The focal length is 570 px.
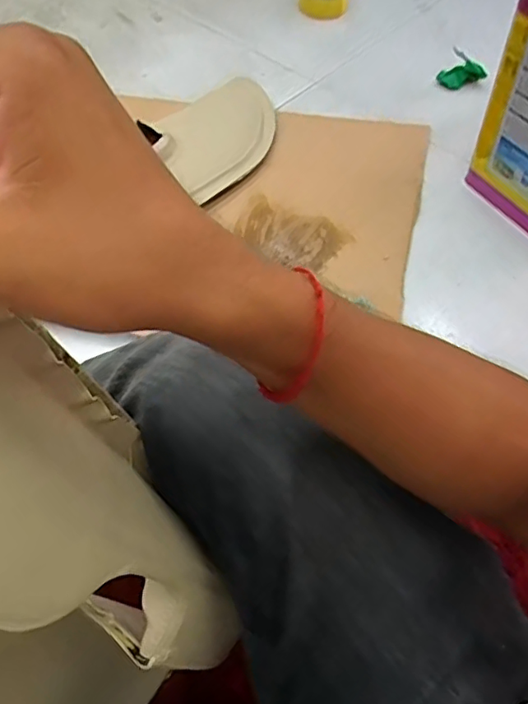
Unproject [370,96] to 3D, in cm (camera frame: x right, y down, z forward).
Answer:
(24.7, -59.2, 131.2)

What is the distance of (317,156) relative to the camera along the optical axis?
3.479 feet

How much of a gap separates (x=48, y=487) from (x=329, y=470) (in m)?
0.163

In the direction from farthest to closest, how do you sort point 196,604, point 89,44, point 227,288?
point 89,44
point 196,604
point 227,288

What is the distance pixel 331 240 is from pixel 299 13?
2.485 ft

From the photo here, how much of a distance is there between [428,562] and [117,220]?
29.9 centimetres

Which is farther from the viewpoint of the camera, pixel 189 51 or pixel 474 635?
pixel 189 51

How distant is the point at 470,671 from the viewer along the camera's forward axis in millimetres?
365

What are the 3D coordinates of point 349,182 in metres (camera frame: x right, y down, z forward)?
(0.158, -0.316, 1.054)

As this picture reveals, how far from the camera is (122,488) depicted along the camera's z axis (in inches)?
12.77

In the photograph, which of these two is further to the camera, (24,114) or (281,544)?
(281,544)

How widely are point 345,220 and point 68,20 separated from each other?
84.1cm

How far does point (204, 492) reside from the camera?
0.353m

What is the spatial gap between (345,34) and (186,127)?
1.736ft

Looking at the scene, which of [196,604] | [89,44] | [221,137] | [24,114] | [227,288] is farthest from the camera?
[89,44]

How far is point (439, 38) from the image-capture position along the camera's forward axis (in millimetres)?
1170

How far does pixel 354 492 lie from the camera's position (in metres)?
0.344

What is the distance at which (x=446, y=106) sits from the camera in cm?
111.9

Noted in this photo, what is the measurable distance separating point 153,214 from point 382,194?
3.027 ft

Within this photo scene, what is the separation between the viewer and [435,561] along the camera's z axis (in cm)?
36.4

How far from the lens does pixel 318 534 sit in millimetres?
336

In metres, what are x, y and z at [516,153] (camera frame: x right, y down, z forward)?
(0.371, -0.292, 0.833)

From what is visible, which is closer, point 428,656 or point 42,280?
point 42,280
